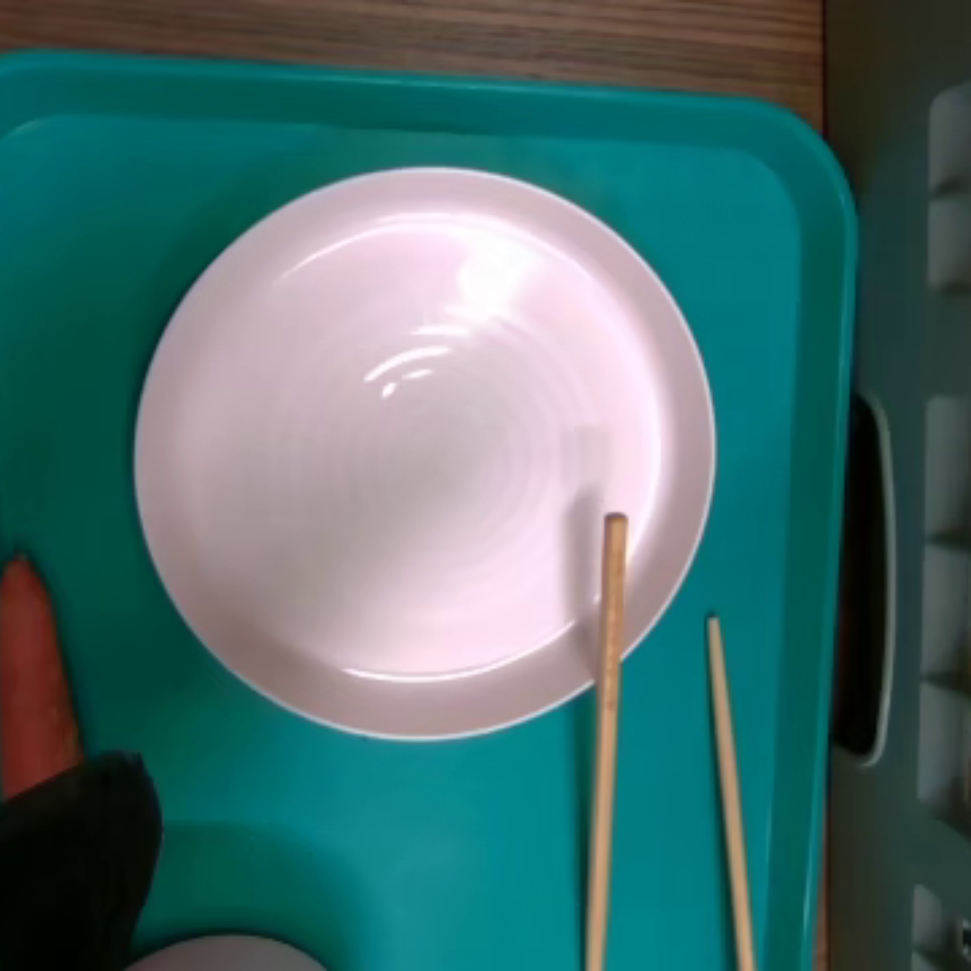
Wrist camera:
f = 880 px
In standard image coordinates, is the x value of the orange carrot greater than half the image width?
no
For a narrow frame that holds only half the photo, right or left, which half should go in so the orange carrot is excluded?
right
